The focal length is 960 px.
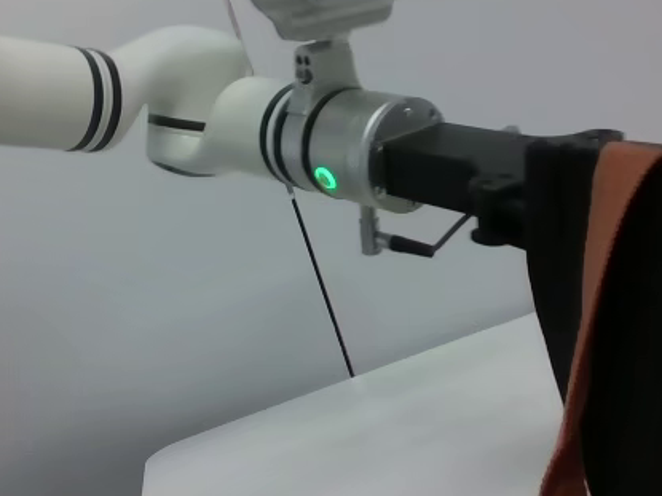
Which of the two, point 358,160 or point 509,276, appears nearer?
point 358,160

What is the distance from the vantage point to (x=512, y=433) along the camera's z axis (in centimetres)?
62.5

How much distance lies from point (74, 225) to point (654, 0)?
0.55 metres

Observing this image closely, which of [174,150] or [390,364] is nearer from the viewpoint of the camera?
[174,150]

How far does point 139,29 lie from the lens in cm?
80.0

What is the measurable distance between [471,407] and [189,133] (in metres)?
0.28

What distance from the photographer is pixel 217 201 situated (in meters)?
0.83

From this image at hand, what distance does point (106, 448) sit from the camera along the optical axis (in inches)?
32.88

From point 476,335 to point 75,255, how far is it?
1.163ft

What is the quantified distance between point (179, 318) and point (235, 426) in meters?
0.10

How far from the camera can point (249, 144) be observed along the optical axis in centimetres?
53.9

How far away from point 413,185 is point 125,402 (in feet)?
1.51

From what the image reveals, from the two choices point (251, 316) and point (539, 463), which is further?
point (251, 316)

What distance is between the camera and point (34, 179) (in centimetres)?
79.9

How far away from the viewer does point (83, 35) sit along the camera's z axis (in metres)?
0.79

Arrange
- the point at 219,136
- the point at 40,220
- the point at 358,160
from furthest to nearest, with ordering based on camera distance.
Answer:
the point at 40,220, the point at 219,136, the point at 358,160

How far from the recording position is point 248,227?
2.744ft

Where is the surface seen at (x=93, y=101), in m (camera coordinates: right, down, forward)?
(-0.128, -0.079, 0.515)

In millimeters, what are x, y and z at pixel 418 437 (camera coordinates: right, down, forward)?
(60, 130, 665)

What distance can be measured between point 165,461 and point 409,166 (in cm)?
42.3

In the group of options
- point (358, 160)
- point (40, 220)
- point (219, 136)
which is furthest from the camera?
point (40, 220)

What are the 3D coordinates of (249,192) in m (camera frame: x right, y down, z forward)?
(-0.071, -0.048, 0.833)

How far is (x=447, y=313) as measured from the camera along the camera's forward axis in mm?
876
